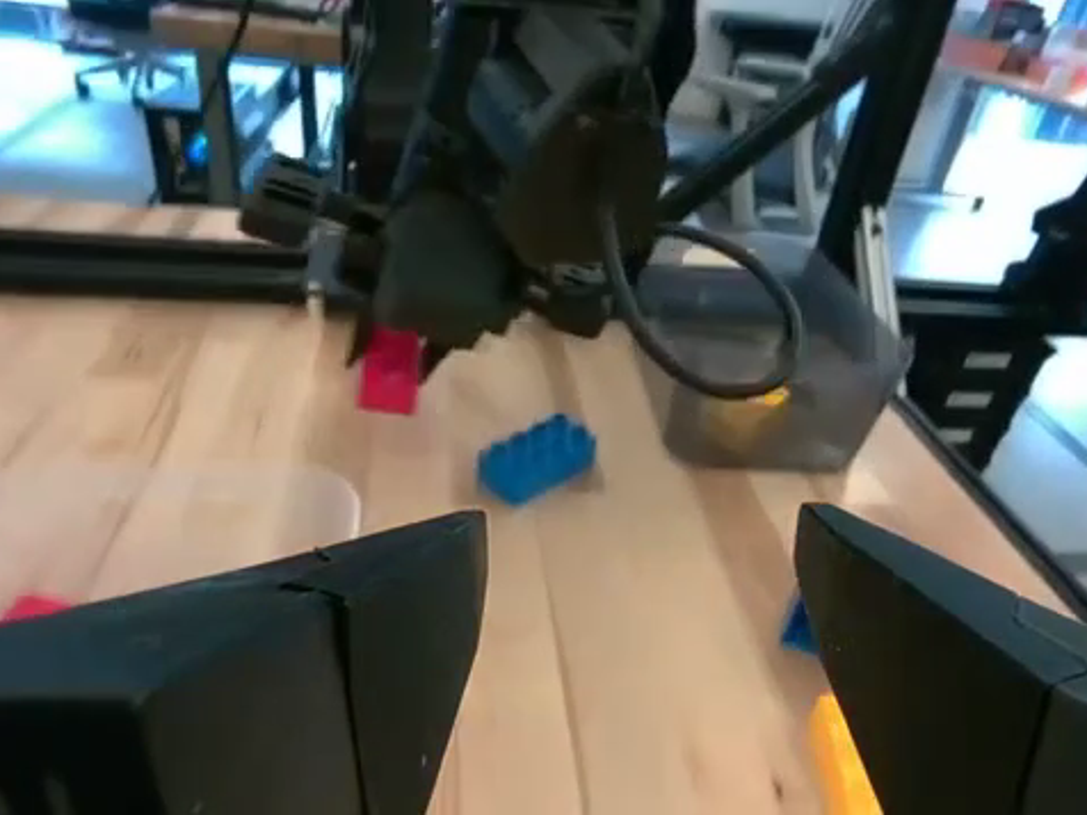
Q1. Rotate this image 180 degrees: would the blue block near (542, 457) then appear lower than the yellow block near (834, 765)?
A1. Yes

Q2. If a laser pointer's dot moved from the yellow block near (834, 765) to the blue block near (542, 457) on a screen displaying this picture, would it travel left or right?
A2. Left

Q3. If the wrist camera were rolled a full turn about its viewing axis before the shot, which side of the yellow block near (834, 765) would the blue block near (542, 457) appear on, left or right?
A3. Left

